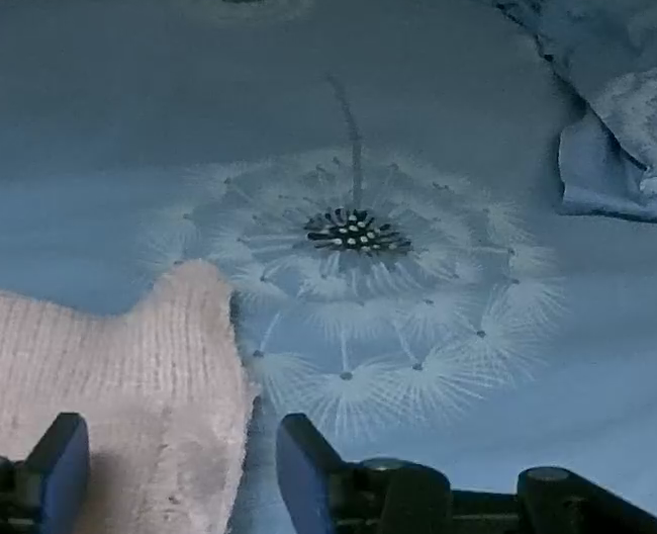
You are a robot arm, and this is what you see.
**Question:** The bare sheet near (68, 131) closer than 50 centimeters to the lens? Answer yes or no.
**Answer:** Yes

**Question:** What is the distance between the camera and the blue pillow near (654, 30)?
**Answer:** 48.5 centimeters

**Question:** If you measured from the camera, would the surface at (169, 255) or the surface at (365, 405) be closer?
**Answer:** The surface at (365, 405)

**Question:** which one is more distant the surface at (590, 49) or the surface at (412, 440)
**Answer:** The surface at (590, 49)

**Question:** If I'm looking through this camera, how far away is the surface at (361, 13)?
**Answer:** 64.0 centimeters

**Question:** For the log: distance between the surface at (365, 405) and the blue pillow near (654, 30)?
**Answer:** 38.9 centimeters

